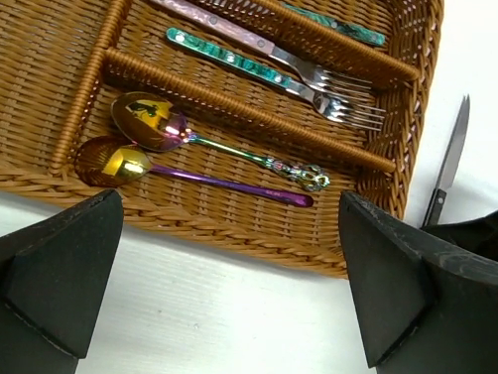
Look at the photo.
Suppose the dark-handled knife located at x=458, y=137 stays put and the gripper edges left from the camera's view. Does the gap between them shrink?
no
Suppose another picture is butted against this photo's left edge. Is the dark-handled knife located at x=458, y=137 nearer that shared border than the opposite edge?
no
